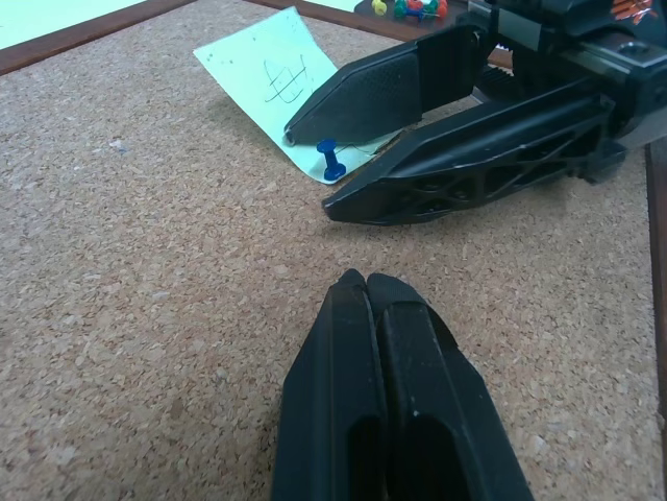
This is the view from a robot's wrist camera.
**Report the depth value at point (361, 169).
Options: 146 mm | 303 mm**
146 mm

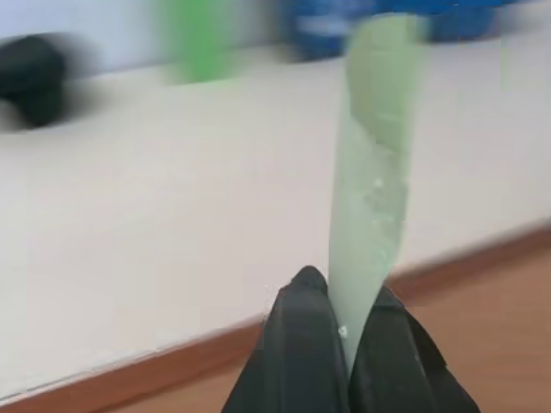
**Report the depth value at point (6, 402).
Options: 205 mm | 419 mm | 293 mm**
205 mm

